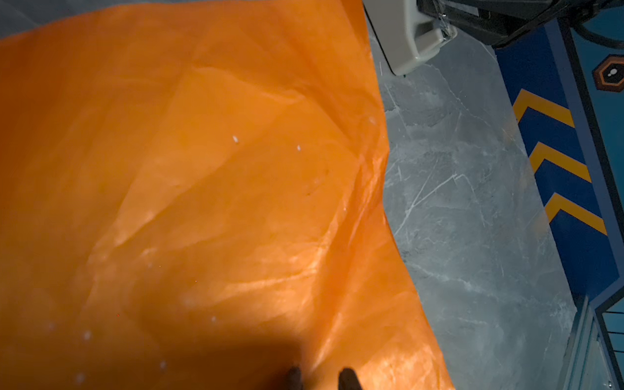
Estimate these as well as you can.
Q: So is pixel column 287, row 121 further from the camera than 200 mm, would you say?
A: Nope.
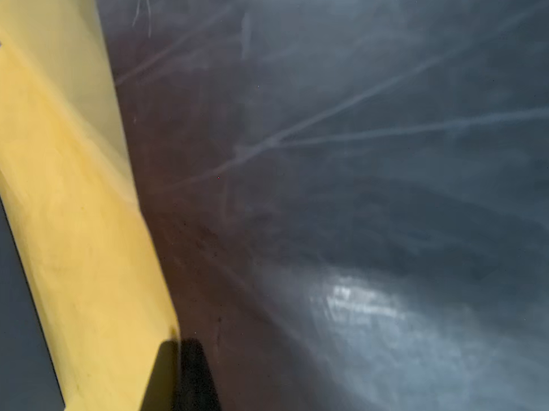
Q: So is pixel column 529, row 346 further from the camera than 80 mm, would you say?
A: Yep.
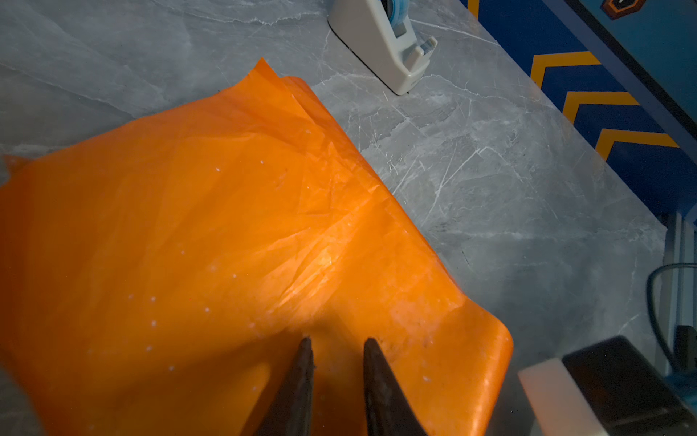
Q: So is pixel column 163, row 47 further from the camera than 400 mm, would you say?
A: Nope.
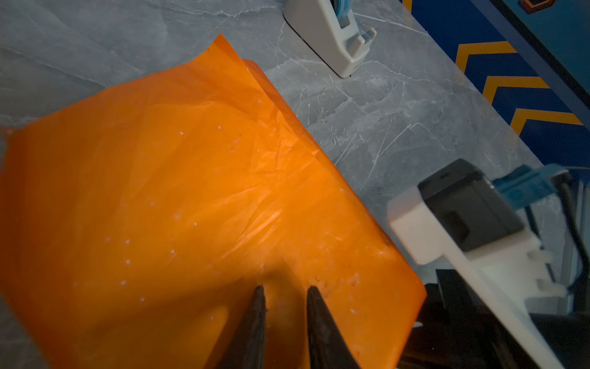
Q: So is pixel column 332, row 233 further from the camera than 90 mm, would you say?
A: Yep.
